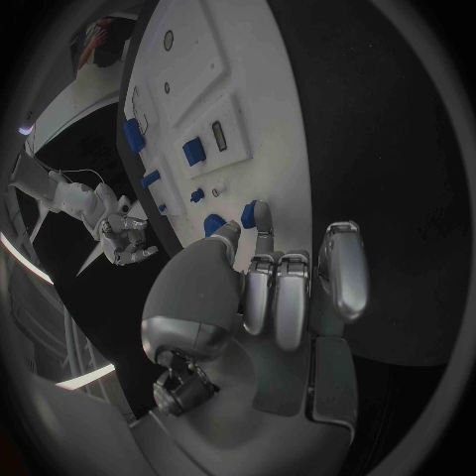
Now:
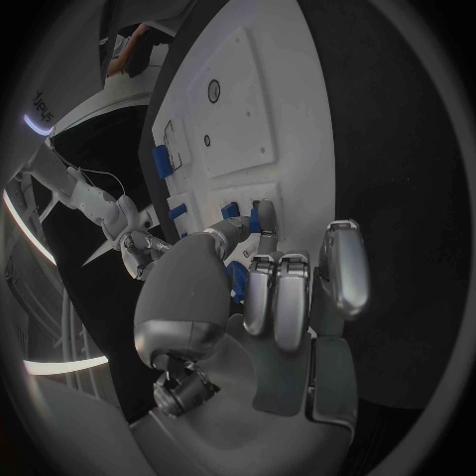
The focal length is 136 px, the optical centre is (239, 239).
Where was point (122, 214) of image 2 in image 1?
[100, 202]
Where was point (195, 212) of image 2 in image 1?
[168, 174]
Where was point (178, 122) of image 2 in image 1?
[142, 86]
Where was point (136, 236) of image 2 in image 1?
[113, 220]
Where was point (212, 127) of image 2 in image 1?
[169, 72]
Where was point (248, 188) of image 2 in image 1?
[205, 114]
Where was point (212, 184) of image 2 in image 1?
[178, 134]
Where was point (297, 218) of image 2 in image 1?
[260, 125]
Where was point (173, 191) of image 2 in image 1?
[147, 164]
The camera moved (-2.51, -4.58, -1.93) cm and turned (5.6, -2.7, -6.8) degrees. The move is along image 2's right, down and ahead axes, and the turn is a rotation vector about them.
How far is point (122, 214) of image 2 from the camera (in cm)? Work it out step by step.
In image 1: (100, 202)
Lens distortion: too large to triangulate
Depth ≈ 27.5 cm
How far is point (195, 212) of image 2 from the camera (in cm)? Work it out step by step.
In image 1: (168, 174)
Lens distortion: too large to triangulate
Depth ≈ 25.2 cm
